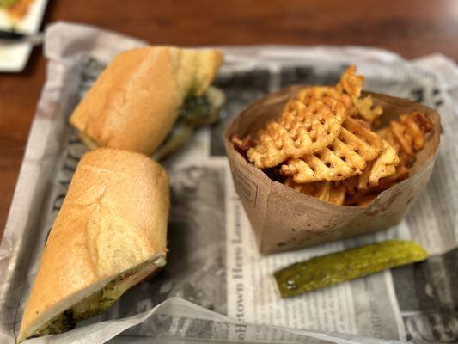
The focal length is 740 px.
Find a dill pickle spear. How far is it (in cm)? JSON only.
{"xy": [346, 266], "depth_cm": 51.5}
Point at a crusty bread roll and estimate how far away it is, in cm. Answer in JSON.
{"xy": [100, 232], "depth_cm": 45.9}
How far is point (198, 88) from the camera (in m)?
0.566
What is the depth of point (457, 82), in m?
0.602
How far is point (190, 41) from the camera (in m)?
0.666
